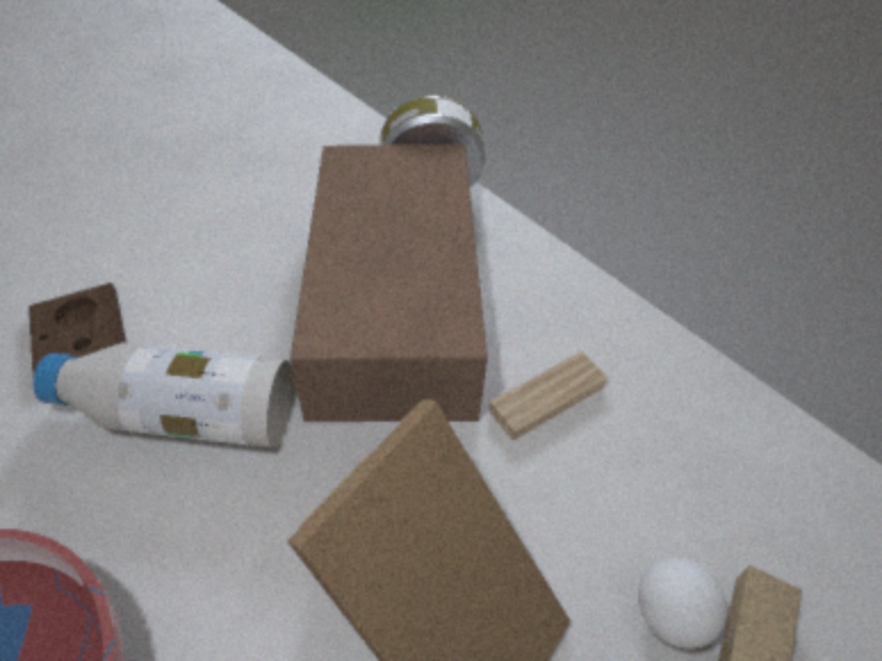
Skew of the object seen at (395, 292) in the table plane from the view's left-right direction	88 deg
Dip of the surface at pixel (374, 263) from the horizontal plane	0 deg
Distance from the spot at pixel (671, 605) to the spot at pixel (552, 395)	13.6 cm
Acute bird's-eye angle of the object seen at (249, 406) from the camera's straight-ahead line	87 deg
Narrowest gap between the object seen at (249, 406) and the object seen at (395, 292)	0.7 cm
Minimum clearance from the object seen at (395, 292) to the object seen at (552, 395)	0.6 cm
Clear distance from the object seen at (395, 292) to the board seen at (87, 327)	12.2 cm
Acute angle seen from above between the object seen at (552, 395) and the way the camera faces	54 deg
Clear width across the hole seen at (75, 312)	2.8 cm
